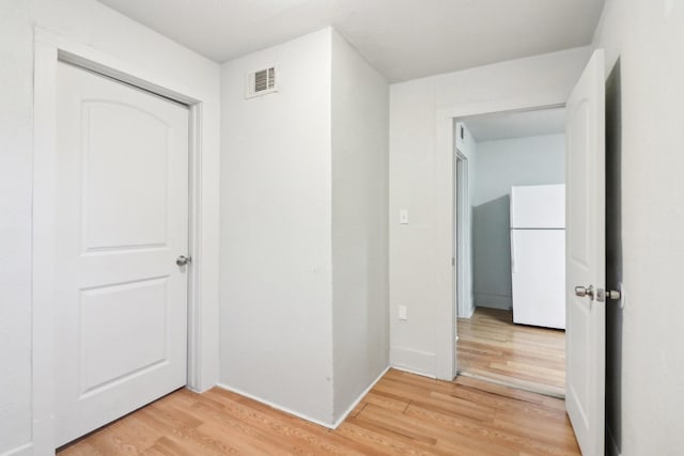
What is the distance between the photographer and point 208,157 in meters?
2.32

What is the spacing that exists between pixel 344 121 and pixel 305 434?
1.87 meters

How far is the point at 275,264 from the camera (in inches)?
84.1

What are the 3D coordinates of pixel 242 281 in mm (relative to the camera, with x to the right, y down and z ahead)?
(-698, 373, 2285)

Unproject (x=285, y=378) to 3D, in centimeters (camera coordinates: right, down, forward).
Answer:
(-36, 97, 210)

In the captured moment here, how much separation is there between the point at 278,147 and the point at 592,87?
1671 millimetres

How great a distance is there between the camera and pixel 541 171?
4480mm

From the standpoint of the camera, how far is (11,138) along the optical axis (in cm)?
144

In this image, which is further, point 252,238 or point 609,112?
point 252,238

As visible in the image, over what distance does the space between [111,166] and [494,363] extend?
317 cm

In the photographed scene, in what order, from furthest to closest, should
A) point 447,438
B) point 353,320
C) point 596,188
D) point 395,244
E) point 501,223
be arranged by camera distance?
point 501,223 > point 395,244 > point 353,320 > point 447,438 > point 596,188

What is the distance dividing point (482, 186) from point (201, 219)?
4046 mm

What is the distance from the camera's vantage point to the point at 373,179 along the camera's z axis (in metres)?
2.47

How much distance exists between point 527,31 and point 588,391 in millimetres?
1998

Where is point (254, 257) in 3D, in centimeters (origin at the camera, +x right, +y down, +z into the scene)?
(-59, 20, 222)

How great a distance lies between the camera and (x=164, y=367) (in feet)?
7.20

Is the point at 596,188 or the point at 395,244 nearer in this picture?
the point at 596,188

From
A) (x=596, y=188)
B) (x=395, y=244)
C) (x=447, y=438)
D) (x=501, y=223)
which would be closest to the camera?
(x=596, y=188)

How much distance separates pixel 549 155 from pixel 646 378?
397cm

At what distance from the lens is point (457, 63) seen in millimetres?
2377

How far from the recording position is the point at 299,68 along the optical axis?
79.9 inches

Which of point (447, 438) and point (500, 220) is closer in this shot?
point (447, 438)

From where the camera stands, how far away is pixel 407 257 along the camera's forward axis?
268 centimetres
